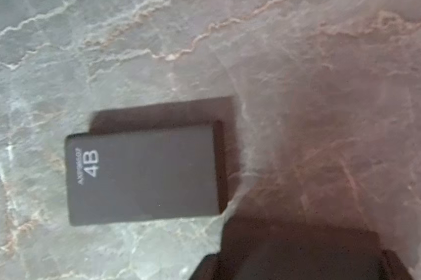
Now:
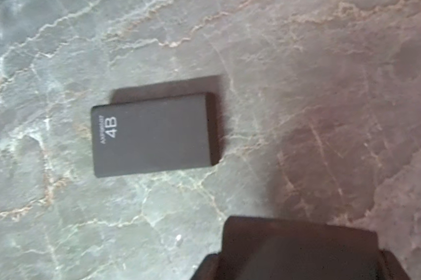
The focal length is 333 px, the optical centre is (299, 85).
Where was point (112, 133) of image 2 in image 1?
[92, 171]
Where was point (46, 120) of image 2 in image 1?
[9, 147]
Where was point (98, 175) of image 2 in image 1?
[75, 222]
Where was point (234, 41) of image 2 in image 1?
[248, 55]
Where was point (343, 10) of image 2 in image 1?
[383, 20]
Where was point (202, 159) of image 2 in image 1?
[208, 205]
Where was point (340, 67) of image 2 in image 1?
[379, 92]
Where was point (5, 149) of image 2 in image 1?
out of view
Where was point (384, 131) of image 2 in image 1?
out of view
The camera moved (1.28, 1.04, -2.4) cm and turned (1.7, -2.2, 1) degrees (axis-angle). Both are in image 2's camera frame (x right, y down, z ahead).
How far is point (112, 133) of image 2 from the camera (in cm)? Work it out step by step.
In image 1: (92, 171)
Lens distortion: small, but non-square pixels can throw off triangulation
Depth ≈ 12.1 cm
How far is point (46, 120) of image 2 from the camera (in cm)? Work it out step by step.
In image 1: (9, 147)
Lens distortion: small
With the camera's turn undone = (9, 147) rotated by (-1.7, 2.2, -1) degrees = (30, 160)
Parallax in y = 160 - 120 = 40 px
Pixels from centre = 160 - 85 = 75 px
Depth = (focal length · move down - pixels from centre · move ahead) / parallax = (333 · 1.04 - 75 · (-2.4)) / 40 = (346.32 - (-180)) / 40 = 526.32 / 40 = 13.2 cm
